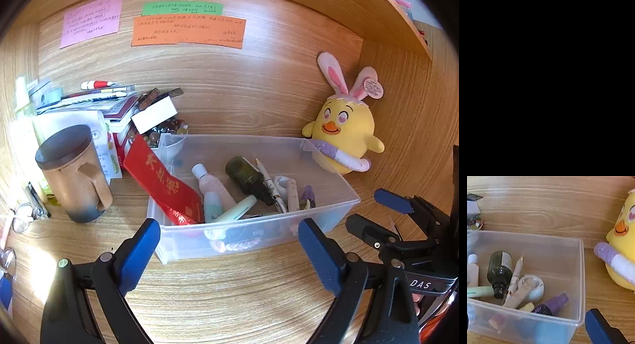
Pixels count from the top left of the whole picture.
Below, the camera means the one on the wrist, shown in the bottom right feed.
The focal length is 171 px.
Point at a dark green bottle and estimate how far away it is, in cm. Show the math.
Position in the image: (500, 268)
Edge pixels: (487, 273), (511, 278)
Apparent span = sqrt((511 - 487)^2 + (278 - 273)^2) = 25 px
Real span: about 3.9 cm
Distance from the camera = focal length * real span / apparent span = 171 * 3.9 / 25 = 26.7 cm
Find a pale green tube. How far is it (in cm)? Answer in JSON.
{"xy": [471, 291], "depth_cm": 23.8}
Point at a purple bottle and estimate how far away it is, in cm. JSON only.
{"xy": [554, 304], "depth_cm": 22.1}
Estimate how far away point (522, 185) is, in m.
0.335
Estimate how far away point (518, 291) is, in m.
0.222
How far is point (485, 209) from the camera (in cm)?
38.9
